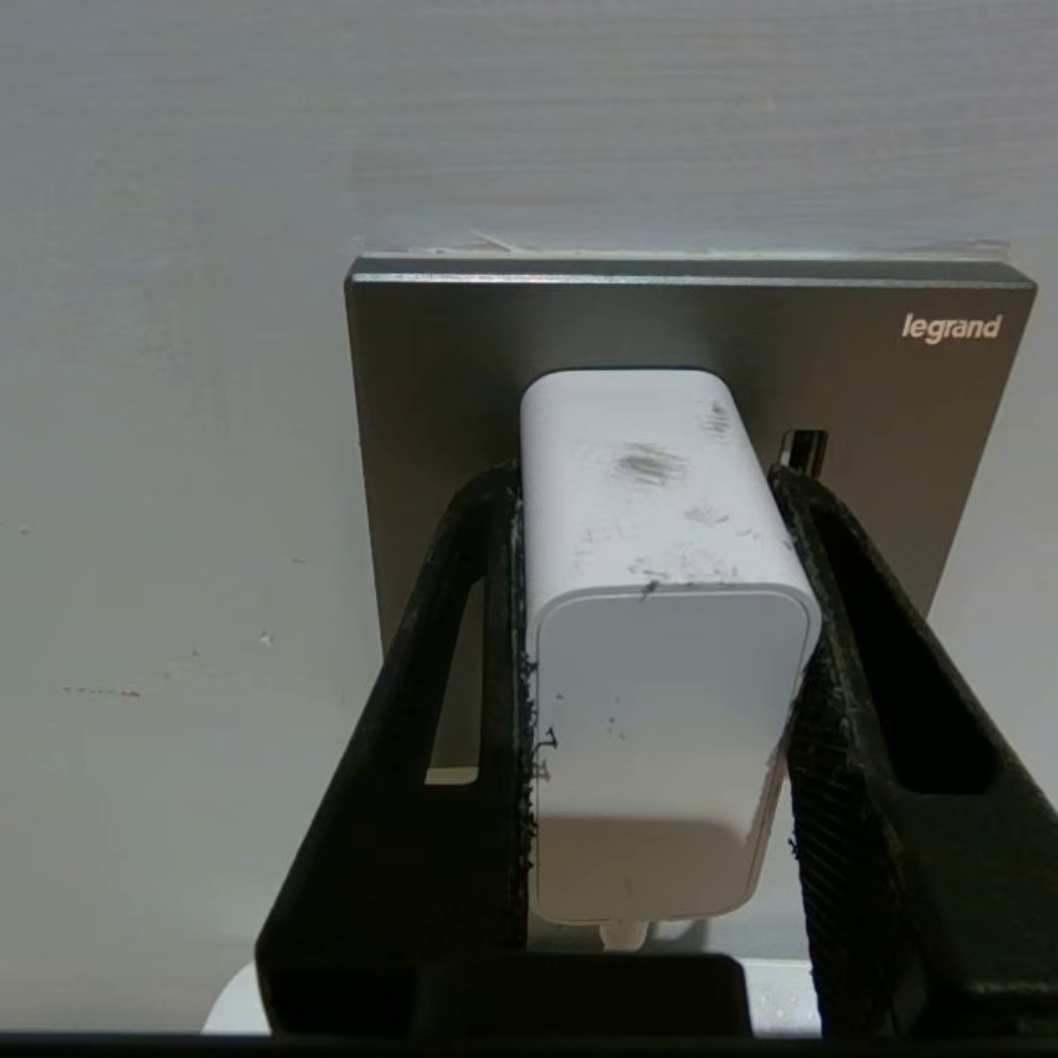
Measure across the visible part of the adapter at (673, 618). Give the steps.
Real size: about 7.1 cm
Endpoints: (668, 369), (680, 920)
Size in pixels = sqrt((680 - 668)^2 + (920 - 369)^2) = 551 px
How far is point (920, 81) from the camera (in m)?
0.109
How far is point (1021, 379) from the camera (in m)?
0.131
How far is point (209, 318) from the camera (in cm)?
12.2
